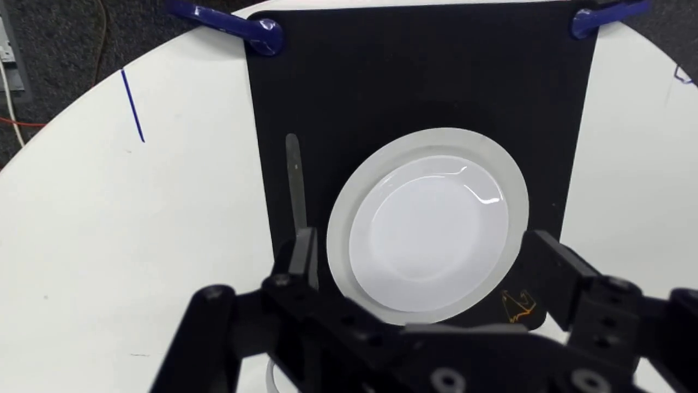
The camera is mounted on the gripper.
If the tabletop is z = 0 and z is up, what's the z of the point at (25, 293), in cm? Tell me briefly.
Relative to the tabletop, the height of the point at (25, 293) is 0.0 centimetres.

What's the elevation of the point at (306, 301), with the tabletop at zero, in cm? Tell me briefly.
Measured up from the tabletop, the point at (306, 301) is at 28.7 centimetres.

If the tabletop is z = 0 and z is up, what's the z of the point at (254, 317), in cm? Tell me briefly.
Measured up from the tabletop, the point at (254, 317) is at 28.2 centimetres.

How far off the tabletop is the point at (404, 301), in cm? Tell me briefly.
Measured up from the tabletop, the point at (404, 301) is at 2.6 centimetres.

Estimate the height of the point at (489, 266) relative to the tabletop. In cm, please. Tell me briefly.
Measured up from the tabletop, the point at (489, 266) is at 2.4 centimetres.

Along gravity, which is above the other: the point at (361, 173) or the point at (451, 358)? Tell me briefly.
The one that's higher is the point at (451, 358).

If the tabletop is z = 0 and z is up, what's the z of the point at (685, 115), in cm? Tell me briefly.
Measured up from the tabletop, the point at (685, 115) is at 0.0 centimetres.

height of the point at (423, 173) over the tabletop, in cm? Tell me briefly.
Measured up from the tabletop, the point at (423, 173) is at 1.7 centimetres.

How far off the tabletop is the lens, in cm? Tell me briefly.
The camera is 37.4 centimetres above the tabletop.

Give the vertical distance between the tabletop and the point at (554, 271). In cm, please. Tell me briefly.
The point at (554, 271) is 27.8 centimetres above the tabletop.

